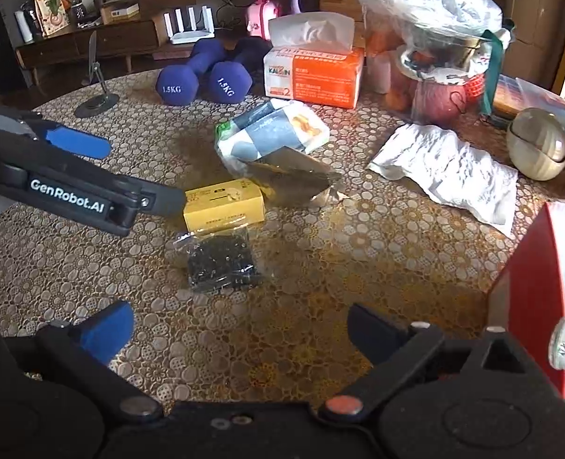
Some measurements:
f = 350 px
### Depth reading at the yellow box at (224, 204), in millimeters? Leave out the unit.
295

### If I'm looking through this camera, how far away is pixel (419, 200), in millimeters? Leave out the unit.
341

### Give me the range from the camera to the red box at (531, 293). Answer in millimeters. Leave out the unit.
176

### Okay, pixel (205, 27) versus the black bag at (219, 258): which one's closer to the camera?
black bag at (219, 258)

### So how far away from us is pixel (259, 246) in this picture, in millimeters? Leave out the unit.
304

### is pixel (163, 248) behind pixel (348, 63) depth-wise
no

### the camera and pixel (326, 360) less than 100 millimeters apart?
no

